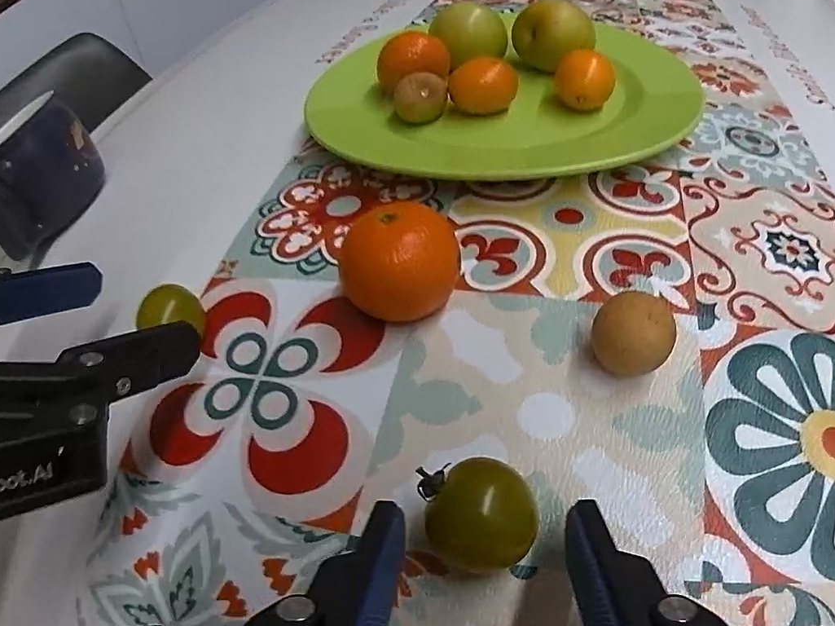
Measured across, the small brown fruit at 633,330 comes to 0.026m.
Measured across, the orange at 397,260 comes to 0.039m.
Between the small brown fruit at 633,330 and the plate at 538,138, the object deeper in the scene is the plate.
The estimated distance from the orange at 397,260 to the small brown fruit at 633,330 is 0.072m.
